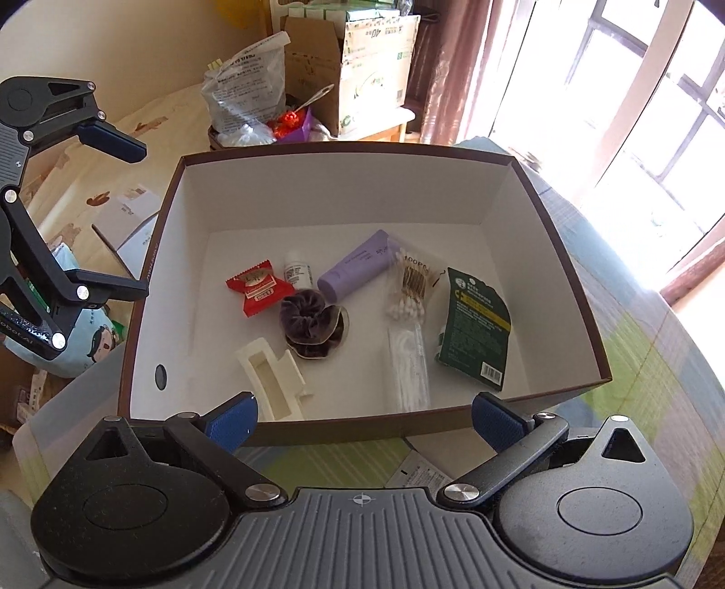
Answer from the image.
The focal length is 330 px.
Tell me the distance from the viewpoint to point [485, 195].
14.1 inches
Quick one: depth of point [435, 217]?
15.4 inches
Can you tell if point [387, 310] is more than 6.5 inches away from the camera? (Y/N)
Y
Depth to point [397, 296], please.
12.8 inches
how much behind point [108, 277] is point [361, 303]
8.1 inches
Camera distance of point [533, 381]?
12.1 inches
